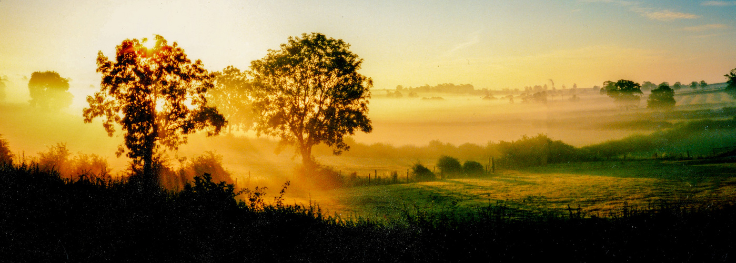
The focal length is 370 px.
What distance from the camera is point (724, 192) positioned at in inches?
1040

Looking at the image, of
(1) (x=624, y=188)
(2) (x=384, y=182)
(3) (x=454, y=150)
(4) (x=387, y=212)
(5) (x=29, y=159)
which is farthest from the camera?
(3) (x=454, y=150)

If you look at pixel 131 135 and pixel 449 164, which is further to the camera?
pixel 449 164

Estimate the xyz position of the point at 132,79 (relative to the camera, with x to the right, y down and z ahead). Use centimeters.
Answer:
(-1727, -381, 2709)

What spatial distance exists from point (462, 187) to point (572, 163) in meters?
29.7

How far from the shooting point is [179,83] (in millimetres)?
28203

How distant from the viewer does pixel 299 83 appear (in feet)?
128

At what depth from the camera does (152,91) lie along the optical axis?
90.4ft

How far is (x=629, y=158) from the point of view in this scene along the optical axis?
5412cm

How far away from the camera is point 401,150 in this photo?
7475 cm

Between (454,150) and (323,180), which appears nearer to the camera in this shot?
(323,180)

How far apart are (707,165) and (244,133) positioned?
6670 centimetres

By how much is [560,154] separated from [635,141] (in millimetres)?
18022

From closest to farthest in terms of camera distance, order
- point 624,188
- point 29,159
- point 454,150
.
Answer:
1. point 29,159
2. point 624,188
3. point 454,150

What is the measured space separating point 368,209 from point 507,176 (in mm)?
32890

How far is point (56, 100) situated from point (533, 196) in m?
75.4

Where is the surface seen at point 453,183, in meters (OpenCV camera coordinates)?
(9.68, 5.89, 41.91)

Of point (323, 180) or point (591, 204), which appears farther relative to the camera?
point (323, 180)

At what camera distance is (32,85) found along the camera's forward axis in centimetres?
6044

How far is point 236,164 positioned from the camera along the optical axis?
175ft

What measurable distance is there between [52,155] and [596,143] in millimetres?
77495

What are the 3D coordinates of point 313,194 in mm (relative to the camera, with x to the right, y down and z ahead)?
(-5269, 6054, 35531)

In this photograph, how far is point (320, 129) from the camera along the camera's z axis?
3856 cm
